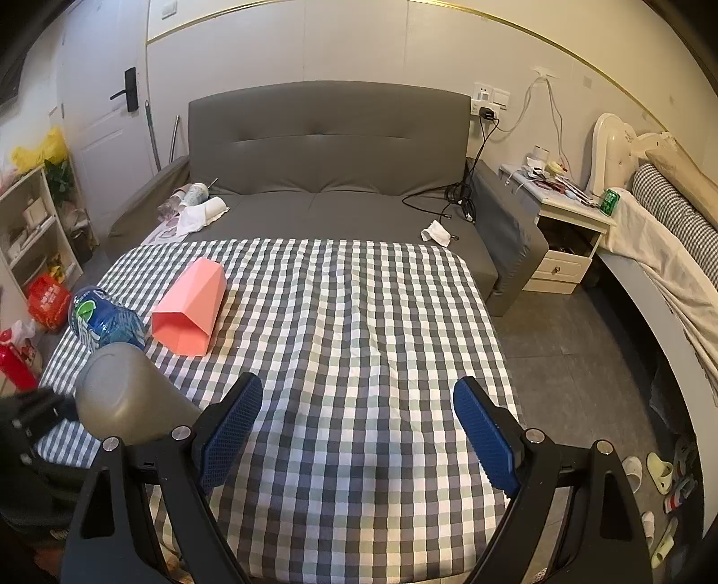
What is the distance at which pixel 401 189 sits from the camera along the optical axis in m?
1.012

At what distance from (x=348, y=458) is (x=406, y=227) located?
0.756m

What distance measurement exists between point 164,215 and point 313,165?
0.624m

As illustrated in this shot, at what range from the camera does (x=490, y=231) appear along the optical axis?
0.801 metres

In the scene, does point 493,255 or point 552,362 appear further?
point 552,362

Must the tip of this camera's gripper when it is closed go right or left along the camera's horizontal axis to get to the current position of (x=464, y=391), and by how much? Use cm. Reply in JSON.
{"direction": "right", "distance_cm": 4.0}

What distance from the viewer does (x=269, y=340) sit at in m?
0.263

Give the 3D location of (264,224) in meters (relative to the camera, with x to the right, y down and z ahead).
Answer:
(-0.302, -0.248, 0.829)

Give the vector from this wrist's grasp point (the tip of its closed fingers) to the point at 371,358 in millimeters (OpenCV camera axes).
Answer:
(10, 15, 121)

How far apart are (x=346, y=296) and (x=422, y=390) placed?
13.2 centimetres

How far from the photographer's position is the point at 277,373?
237 millimetres

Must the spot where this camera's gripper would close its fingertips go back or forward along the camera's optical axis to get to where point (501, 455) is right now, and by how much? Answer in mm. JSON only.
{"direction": "back", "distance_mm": 65}

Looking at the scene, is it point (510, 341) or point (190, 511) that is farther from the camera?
point (510, 341)

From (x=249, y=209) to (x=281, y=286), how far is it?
72.8 cm

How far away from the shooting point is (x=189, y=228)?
788 mm

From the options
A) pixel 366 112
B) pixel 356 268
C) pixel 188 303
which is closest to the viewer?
pixel 188 303

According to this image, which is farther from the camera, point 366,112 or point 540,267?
point 540,267

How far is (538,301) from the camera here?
1075mm

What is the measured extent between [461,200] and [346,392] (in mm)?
964

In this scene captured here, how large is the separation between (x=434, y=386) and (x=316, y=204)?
84.4 centimetres

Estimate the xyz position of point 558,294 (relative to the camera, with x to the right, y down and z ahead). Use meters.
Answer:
(0.985, -0.039, 1.119)

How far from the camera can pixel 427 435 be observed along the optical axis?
20.2 centimetres

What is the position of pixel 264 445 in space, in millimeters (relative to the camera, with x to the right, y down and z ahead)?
(-72, 110, 183)

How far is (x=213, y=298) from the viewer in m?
0.253

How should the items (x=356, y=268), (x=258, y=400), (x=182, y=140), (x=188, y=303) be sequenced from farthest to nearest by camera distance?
(x=182, y=140)
(x=356, y=268)
(x=188, y=303)
(x=258, y=400)

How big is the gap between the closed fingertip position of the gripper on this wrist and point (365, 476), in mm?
104

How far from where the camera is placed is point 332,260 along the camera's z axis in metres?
0.350
